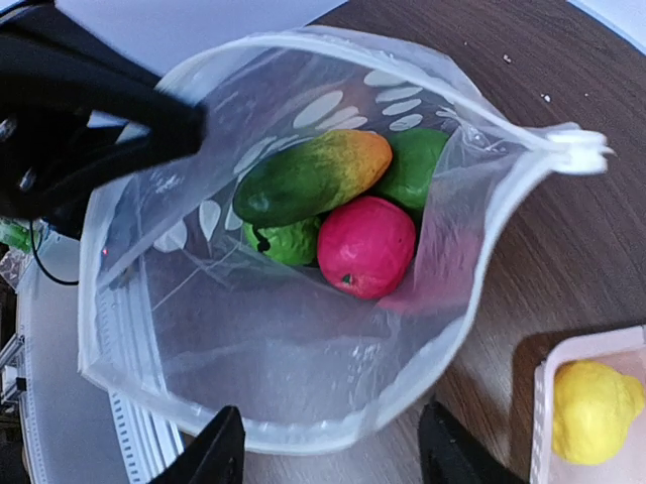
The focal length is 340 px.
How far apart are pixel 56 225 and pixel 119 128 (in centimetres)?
38.0

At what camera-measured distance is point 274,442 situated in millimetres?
124

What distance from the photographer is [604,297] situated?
0.691ft

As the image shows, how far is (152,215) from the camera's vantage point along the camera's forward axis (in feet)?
0.440

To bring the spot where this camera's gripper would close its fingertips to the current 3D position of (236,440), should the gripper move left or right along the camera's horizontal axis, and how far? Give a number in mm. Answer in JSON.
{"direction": "left", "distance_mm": 27}

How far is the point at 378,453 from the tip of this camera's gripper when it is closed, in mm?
198

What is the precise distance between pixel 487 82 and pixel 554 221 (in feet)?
0.567

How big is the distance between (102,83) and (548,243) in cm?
30.3

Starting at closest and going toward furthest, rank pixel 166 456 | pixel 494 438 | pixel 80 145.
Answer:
1. pixel 80 145
2. pixel 494 438
3. pixel 166 456

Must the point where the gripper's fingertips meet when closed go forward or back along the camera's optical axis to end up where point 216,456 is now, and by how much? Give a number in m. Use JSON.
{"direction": "back", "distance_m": 0.025}

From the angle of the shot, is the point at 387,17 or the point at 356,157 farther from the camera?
the point at 387,17

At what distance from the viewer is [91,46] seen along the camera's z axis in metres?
0.072

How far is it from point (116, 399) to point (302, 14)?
66.4cm

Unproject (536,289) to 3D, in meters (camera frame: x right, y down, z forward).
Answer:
(0.168, 0.040, 0.239)

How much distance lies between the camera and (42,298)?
55.9 centimetres

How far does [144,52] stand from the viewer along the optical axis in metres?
0.445

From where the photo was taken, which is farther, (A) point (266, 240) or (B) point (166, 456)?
(B) point (166, 456)

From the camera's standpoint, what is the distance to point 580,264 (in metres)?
0.228

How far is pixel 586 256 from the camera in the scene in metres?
0.227

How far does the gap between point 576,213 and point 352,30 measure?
0.384 metres

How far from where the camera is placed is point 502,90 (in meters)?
0.309

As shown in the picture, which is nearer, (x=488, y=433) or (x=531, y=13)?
(x=488, y=433)

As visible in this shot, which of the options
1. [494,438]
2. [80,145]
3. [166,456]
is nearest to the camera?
[80,145]

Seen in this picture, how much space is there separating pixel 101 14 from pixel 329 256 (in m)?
0.514

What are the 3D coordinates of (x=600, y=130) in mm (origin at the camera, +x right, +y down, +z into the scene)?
(268, -108, 251)

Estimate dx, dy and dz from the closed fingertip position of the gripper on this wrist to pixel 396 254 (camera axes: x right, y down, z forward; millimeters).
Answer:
(46, -44, 144)

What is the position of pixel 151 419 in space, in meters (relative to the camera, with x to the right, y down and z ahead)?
(-0.216, 0.221, 0.342)
